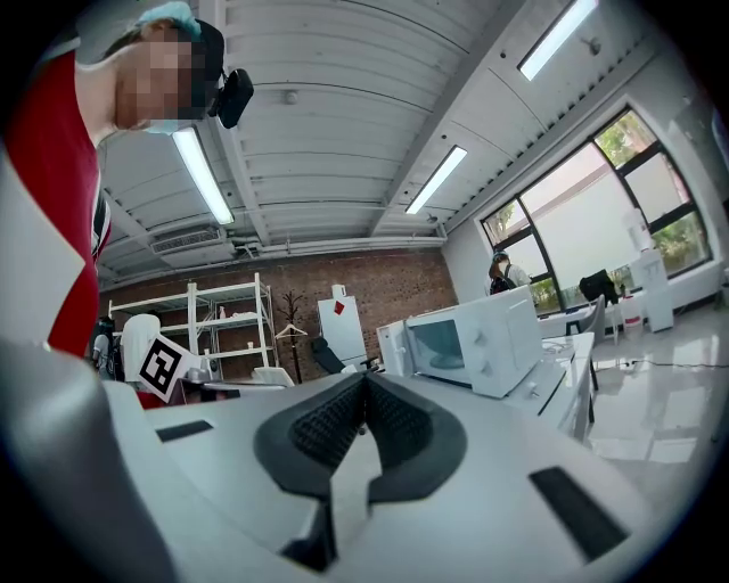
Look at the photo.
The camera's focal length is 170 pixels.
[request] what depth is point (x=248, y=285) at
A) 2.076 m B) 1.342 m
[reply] A
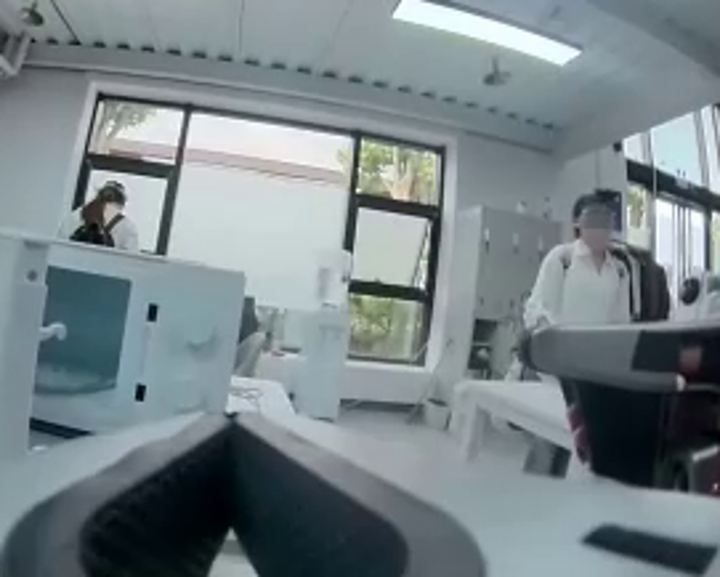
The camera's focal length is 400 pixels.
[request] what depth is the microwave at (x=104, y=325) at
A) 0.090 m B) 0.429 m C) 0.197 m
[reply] B
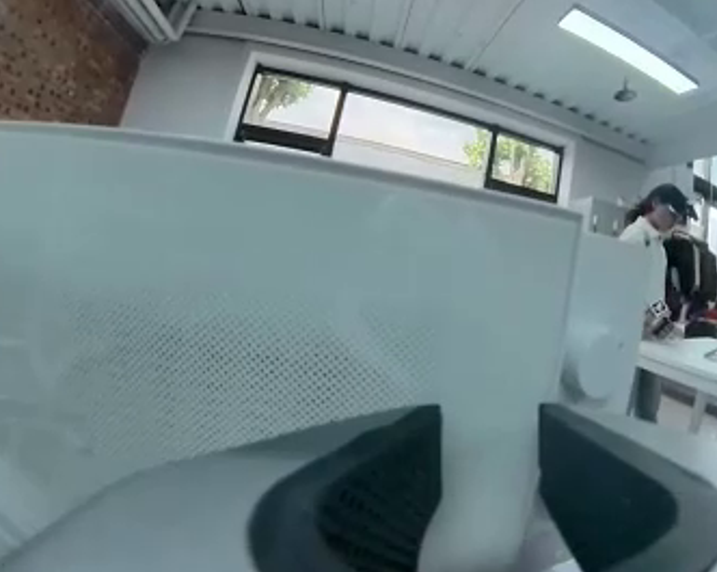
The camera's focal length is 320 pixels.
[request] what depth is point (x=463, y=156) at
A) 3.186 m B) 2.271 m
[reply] A
